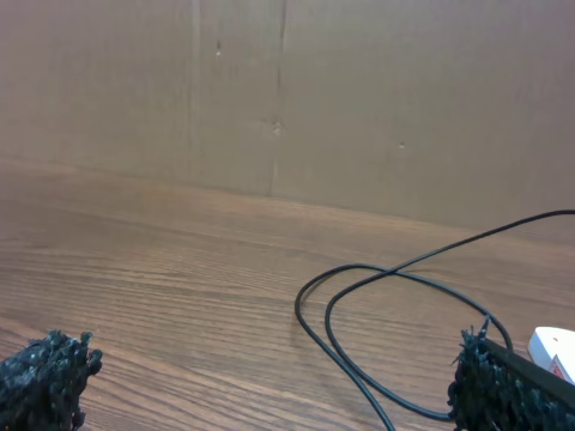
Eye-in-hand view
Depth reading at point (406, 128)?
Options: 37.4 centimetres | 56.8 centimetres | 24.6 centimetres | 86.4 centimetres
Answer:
56.8 centimetres
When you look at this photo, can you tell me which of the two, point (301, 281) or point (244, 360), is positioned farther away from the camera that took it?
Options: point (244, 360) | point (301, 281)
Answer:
point (301, 281)
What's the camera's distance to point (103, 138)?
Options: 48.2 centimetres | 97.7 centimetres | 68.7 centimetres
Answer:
68.7 centimetres
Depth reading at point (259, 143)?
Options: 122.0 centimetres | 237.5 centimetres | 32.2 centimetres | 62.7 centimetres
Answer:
62.7 centimetres
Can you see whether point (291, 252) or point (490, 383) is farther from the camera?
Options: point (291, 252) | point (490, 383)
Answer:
point (291, 252)
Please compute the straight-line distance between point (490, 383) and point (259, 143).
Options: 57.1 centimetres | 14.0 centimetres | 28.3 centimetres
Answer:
57.1 centimetres
